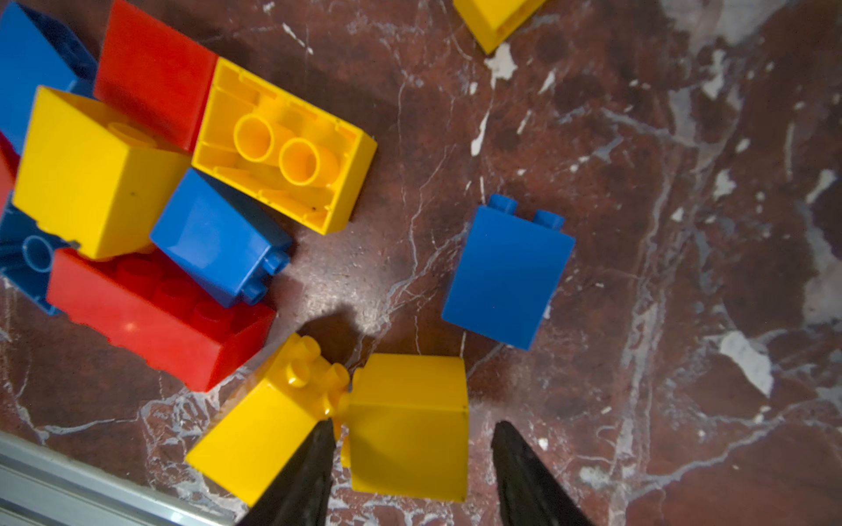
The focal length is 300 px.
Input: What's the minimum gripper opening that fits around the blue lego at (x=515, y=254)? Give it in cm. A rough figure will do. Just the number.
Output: 3
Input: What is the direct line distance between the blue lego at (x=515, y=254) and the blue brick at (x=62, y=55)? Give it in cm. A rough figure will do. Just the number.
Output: 18
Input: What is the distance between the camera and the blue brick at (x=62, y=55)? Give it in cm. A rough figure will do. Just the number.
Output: 11
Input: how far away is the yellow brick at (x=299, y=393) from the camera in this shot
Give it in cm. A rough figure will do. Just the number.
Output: 10
